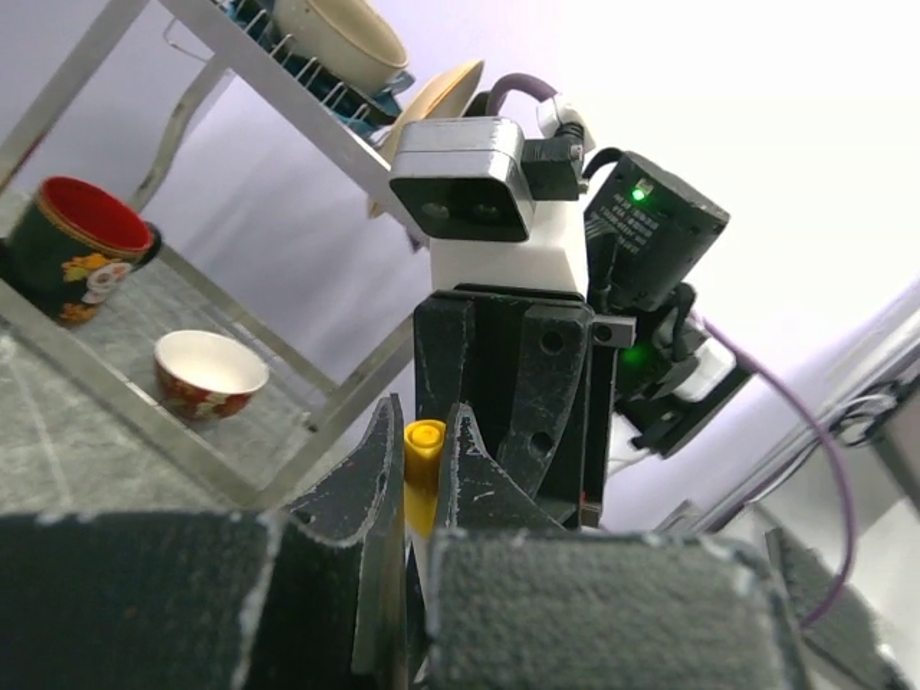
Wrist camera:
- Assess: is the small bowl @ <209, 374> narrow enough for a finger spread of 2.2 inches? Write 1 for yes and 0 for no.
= 0
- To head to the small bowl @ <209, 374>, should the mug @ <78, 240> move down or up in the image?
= down
